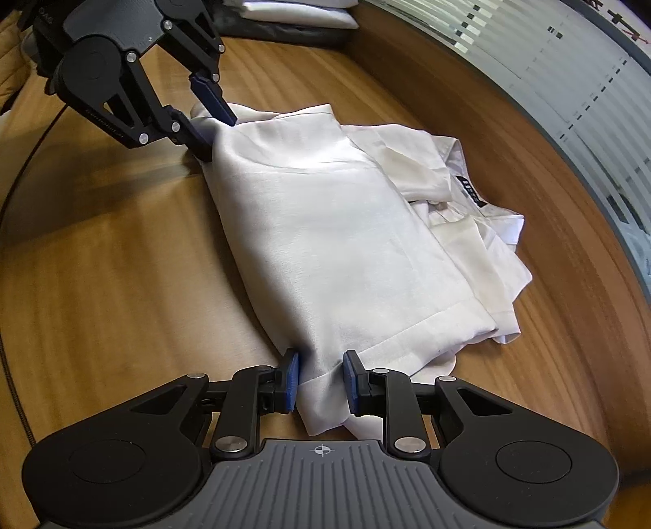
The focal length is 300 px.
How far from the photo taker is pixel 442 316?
157 mm

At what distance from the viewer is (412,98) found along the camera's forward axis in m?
0.41

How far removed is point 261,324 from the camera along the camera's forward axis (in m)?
0.16

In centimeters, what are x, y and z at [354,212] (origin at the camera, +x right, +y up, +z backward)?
(1.9, 3.9, -16.7)

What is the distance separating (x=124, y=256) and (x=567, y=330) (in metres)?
0.43

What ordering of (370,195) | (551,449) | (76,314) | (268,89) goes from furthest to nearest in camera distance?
1. (268,89)
2. (370,195)
3. (76,314)
4. (551,449)

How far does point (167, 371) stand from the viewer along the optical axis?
5.31 inches

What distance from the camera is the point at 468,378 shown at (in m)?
0.19

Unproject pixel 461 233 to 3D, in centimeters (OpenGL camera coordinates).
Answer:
(12.0, 4.2, -23.8)

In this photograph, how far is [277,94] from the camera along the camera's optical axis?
0.29m

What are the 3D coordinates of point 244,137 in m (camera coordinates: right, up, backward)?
(-0.051, 0.098, -0.184)

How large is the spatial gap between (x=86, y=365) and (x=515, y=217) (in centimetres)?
39.2

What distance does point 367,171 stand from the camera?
0.18 metres

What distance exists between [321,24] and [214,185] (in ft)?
1.57

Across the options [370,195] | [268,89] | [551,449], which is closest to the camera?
[551,449]

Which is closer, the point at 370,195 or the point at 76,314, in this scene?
the point at 76,314

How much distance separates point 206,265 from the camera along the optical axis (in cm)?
17.1

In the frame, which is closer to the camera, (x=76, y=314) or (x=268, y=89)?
(x=76, y=314)

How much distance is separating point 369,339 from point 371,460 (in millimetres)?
91

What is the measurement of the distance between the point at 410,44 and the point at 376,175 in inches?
15.22

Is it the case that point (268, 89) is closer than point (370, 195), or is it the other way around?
point (370, 195)

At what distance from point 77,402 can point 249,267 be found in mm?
118

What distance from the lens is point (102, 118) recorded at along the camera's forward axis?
121 millimetres
